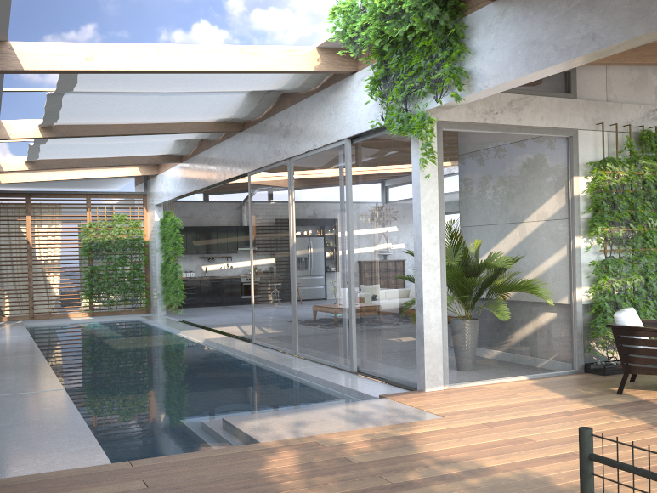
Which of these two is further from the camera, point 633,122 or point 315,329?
point 315,329

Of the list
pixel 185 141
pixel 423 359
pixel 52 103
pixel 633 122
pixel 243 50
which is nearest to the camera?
pixel 423 359

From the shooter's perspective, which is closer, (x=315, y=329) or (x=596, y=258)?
(x=596, y=258)

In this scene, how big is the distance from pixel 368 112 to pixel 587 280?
9.94 ft

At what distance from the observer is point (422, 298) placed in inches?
288

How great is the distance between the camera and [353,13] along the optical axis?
7.27 m

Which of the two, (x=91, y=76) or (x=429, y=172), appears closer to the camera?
(x=429, y=172)

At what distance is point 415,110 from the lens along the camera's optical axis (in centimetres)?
736

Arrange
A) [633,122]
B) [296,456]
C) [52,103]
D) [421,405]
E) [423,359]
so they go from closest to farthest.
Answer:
[296,456] → [421,405] → [423,359] → [633,122] → [52,103]

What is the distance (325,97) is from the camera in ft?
30.5

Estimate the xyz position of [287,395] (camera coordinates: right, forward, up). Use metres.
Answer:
(-0.42, 7.79, -1.55)

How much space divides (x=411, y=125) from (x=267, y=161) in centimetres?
445

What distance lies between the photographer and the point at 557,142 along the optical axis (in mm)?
8104

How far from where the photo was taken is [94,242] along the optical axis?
1884cm

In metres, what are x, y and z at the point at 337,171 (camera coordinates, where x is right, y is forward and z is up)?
(0.11, 9.05, 0.90)

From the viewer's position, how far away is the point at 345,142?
347 inches

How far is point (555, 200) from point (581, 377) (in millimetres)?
1902

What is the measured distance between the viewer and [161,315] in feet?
61.4

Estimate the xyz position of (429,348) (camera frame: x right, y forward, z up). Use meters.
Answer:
(0.99, 7.32, -1.00)

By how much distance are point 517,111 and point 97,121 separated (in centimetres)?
635

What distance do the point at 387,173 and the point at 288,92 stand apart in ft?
9.04

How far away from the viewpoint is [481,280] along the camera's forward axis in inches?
302

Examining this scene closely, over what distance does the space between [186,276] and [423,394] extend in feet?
50.1
